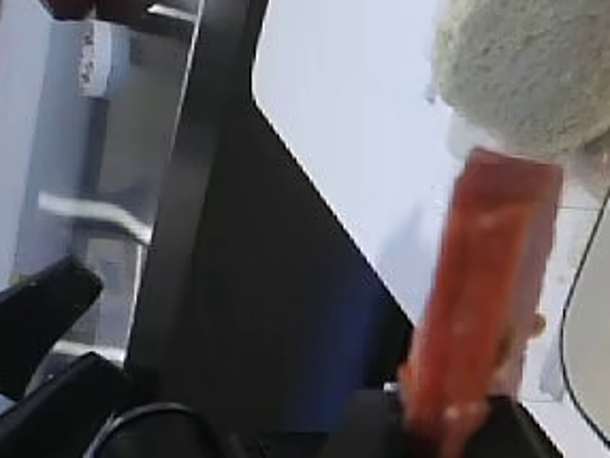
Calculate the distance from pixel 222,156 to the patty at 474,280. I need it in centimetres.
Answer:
81.7 cm
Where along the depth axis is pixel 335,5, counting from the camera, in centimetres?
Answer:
66.2 cm
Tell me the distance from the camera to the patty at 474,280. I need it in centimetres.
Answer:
10.9 cm
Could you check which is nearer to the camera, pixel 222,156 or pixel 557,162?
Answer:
pixel 557,162
